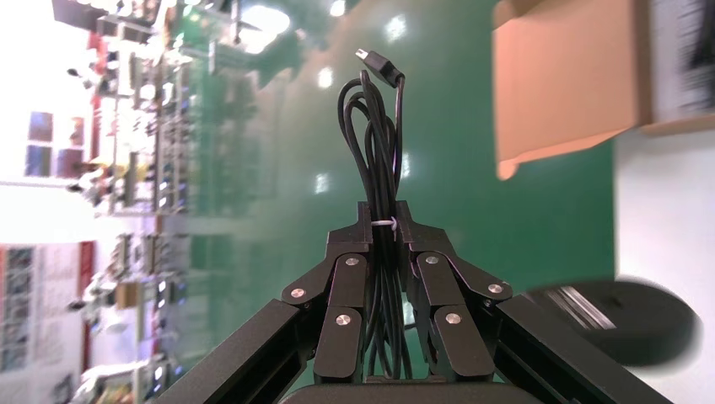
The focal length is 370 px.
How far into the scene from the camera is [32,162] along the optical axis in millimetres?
3861

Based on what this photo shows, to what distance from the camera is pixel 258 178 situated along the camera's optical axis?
1.625 metres

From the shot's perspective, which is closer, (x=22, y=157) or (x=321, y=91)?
(x=321, y=91)

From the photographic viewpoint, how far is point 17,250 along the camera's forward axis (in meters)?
3.808

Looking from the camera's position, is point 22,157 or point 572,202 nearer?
point 572,202

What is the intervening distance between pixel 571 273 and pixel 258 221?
1313 millimetres

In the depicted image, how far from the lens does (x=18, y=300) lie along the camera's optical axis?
3.807 m

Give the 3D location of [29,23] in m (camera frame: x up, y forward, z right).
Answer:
(1.931, 3.832, -3.460)

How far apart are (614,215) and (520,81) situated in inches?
9.42

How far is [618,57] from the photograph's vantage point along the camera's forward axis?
43.5 cm

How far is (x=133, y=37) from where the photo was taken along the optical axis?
4128 mm

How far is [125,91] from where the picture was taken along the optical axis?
4.109m

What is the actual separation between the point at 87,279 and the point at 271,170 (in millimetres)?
3791

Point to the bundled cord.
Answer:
(375, 143)

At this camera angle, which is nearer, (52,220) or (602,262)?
(602,262)

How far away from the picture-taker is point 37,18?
12.650 feet

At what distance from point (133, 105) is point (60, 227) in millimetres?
1551

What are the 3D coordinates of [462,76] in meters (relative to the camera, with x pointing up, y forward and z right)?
(0.252, 0.705, 0.200)
